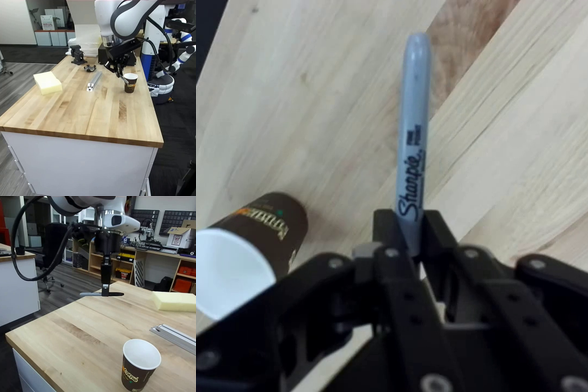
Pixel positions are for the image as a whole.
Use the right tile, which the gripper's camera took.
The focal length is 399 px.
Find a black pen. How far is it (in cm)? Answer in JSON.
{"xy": [413, 130], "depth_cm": 15.8}
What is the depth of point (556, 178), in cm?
31.4
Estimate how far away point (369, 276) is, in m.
0.124
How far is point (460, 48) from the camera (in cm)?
29.7
